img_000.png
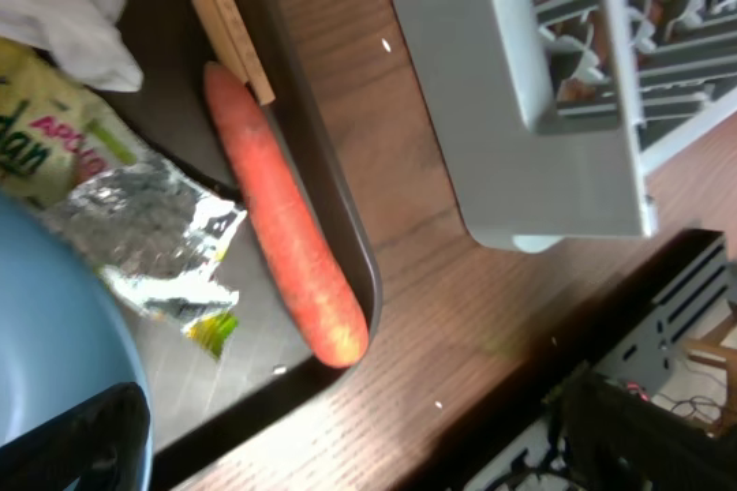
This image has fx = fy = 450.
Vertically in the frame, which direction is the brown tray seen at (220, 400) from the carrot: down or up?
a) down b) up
a)
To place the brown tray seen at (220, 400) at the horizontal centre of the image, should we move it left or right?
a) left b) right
b)
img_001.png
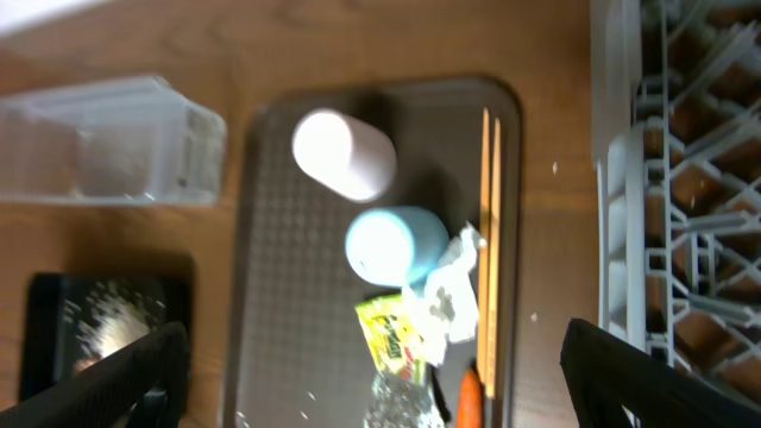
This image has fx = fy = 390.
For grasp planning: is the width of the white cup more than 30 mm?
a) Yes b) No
a)
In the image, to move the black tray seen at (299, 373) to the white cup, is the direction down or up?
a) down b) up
b)
